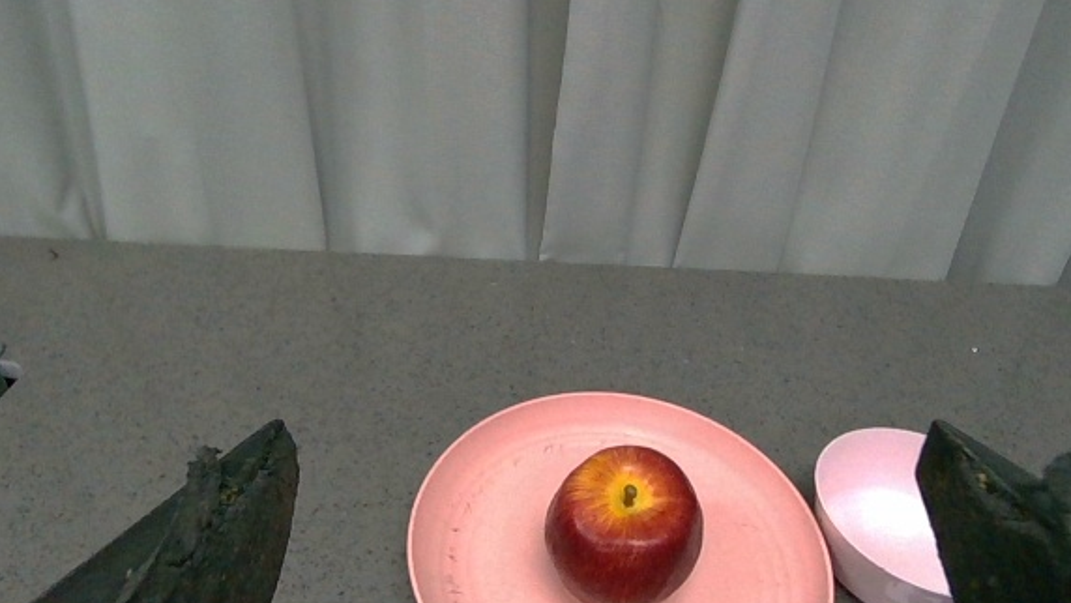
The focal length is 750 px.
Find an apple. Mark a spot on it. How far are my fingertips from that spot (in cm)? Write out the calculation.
Where the fingertips would meet: pixel (605, 445), depth ~ 10.2 cm
Apple: pixel (626, 514), depth ~ 36.1 cm
Ahead = object depth - fingertip depth = 36.1 - 10.2 = 25.9 cm
Right of the fingertips ~ 3.6 cm
Down from the fingertips ~ 8.0 cm
Distance = sqrt(ahead**2 + right**2 + down**2) = sqrt(25.9**2 + 3.6**2 + 8.0**2) = 27.3 cm
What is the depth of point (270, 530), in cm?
8.9
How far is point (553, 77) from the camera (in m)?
0.623
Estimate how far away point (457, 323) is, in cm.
61.4
